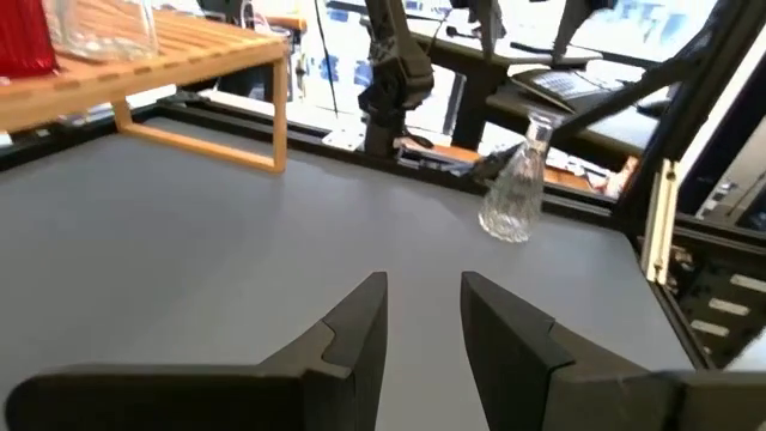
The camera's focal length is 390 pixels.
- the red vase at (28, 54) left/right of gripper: left
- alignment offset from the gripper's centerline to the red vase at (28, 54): left: 0.197 m, up: 0.068 m
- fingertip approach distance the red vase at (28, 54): 0.120 m
